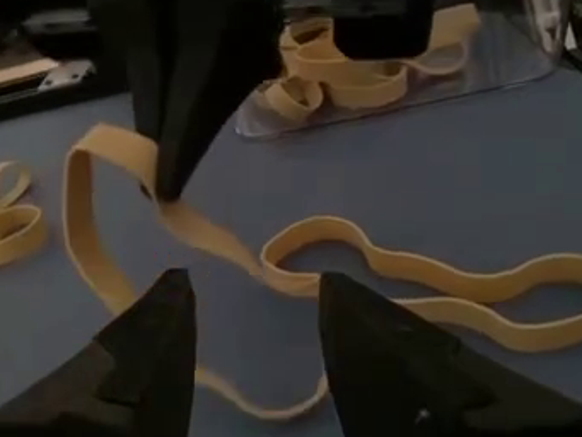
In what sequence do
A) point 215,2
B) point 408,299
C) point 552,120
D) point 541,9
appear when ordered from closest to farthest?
point 215,2
point 408,299
point 552,120
point 541,9

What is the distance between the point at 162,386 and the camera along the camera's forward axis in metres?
0.069

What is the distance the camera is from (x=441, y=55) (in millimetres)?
422

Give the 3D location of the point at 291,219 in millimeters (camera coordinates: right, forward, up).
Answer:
(-1, 324, 0)

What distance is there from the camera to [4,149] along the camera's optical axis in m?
0.488

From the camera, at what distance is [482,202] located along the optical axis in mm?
307

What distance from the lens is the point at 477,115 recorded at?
14.75 inches

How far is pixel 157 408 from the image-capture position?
66 mm

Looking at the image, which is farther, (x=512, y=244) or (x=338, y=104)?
(x=338, y=104)

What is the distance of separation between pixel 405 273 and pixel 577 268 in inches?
2.68

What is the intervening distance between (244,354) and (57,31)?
6.92 inches

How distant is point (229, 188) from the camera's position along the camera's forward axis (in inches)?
14.28

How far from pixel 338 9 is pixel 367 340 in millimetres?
165

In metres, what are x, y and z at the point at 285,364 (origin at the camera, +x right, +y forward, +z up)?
(-0.003, 0.246, -0.064)

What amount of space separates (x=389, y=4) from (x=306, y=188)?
15.3 centimetres

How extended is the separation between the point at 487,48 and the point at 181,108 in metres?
0.311

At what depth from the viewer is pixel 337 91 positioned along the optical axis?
404mm

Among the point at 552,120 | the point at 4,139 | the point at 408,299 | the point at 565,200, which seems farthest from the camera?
the point at 4,139

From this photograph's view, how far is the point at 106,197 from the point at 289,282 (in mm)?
180

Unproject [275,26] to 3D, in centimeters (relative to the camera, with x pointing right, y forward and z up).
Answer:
(-0.7, 21.7, 7.6)

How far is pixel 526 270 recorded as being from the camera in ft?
0.814

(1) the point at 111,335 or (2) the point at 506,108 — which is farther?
(2) the point at 506,108
